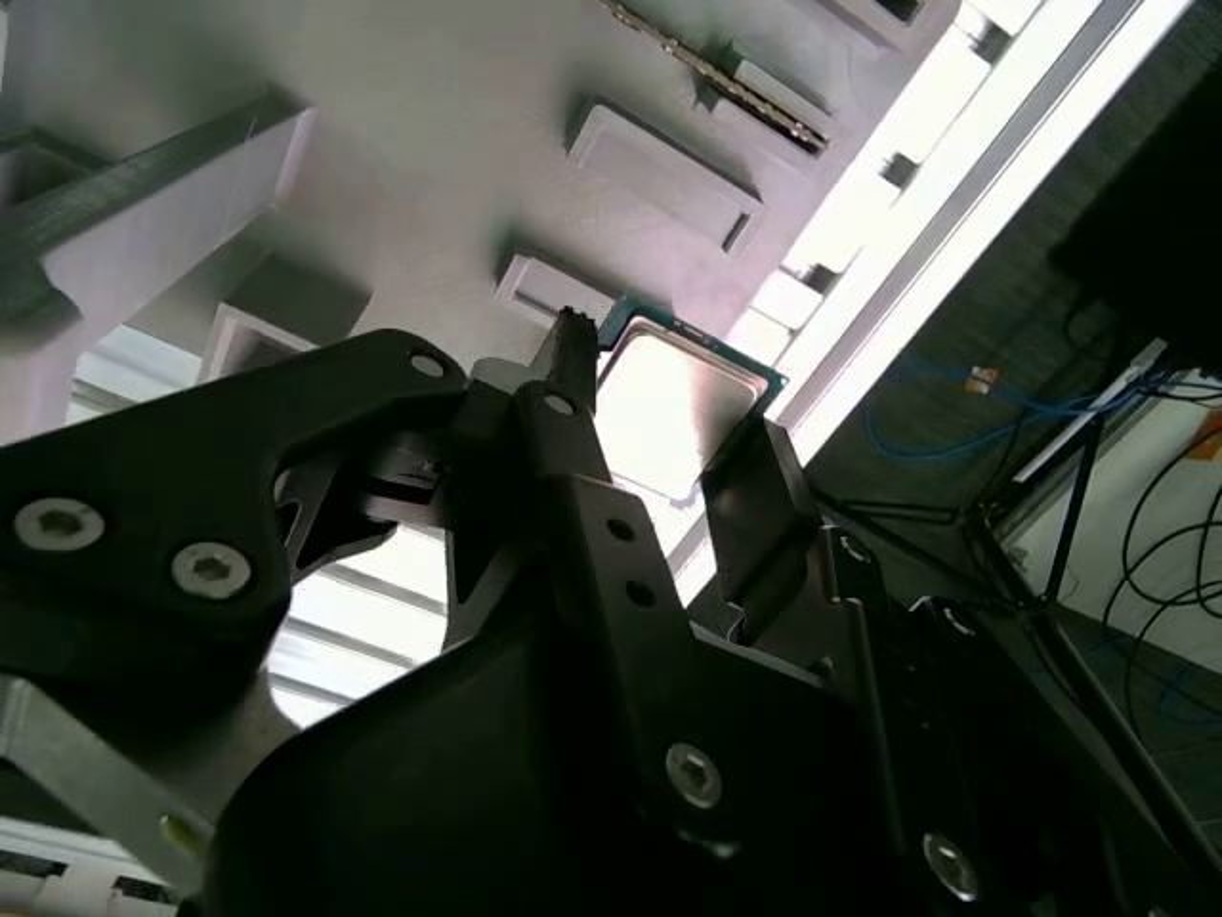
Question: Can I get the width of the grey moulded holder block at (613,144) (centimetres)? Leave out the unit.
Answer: 1.7

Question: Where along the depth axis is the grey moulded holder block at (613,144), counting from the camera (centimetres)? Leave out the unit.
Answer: 20.9

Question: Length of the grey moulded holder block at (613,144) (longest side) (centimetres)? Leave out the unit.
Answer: 5.8

